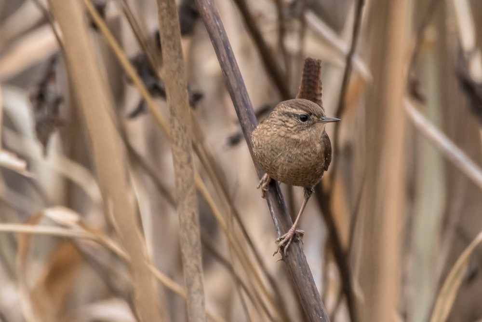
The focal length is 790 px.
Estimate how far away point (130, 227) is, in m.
0.422
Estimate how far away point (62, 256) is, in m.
0.667
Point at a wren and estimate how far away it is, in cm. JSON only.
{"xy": [293, 150], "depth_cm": 45.8}
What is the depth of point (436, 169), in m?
0.662
